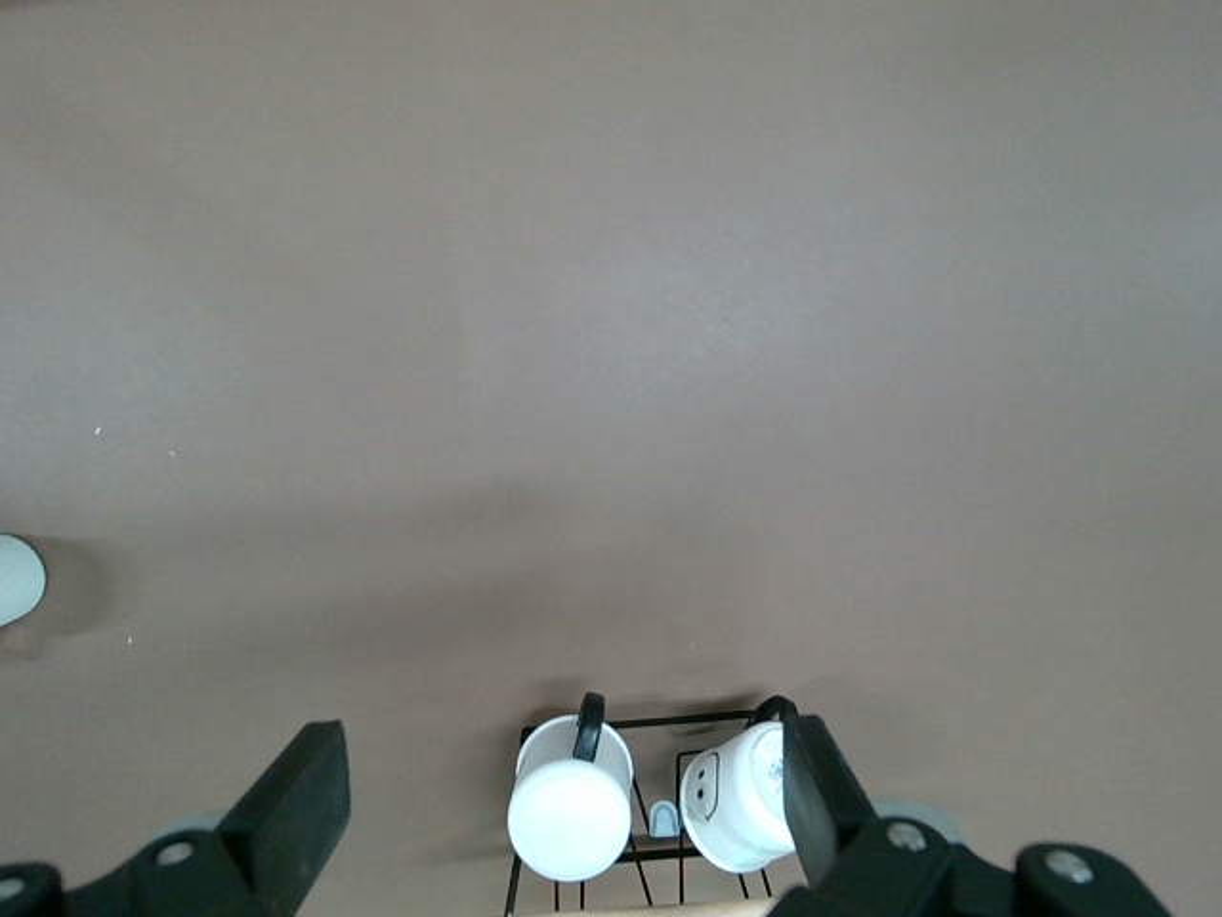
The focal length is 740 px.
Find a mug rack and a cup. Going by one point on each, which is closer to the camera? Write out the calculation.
Mug rack: at (652, 854), depth ≈ 65.1 cm
Cup: at (569, 803), depth ≈ 51.5 cm
Depths: 51.5 < 65.1
Closer: cup
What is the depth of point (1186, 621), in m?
0.666
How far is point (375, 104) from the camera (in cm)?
59.4
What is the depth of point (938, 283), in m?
0.624
